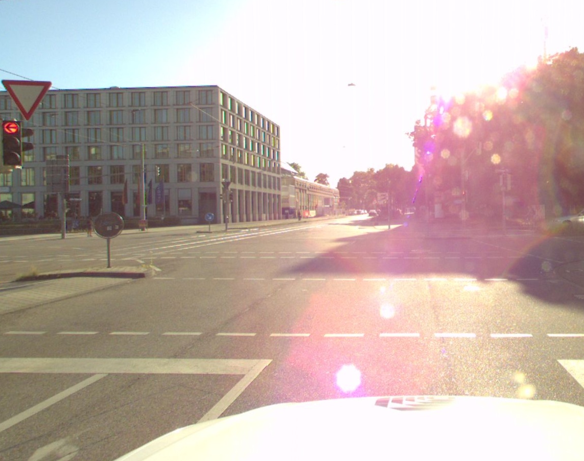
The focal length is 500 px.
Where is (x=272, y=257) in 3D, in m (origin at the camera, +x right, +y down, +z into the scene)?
(-0.49, 0.88, 17.44)

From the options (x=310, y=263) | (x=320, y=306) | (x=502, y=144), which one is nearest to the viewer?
(x=320, y=306)

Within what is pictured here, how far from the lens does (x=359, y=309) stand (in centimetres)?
792

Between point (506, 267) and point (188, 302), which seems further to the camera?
point (506, 267)

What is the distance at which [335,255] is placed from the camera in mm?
17347

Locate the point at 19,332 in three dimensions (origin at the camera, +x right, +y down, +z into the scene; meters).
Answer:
(-3.40, 1.29, 7.56)

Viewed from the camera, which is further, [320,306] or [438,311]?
[320,306]

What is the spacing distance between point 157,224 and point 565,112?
56582 millimetres

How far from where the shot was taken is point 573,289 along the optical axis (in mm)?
8868

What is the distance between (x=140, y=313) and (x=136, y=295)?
1860mm

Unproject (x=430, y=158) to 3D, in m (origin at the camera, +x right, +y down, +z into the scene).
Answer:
(13.28, -6.75, 45.47)

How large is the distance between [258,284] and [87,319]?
3.66 m

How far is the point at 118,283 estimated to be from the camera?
11.8m

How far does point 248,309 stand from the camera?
836 centimetres

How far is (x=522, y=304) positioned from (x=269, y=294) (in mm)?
4645

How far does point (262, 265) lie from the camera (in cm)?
1494

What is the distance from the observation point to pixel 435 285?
32.7ft

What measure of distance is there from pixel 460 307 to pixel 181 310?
4.43 m

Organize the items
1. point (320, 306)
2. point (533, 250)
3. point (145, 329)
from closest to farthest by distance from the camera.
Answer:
point (145, 329) < point (320, 306) < point (533, 250)

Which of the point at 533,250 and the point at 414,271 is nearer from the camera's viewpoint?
the point at 414,271

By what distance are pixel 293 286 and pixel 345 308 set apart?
2640mm

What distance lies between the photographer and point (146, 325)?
7.54 metres

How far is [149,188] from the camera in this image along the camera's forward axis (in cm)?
8346
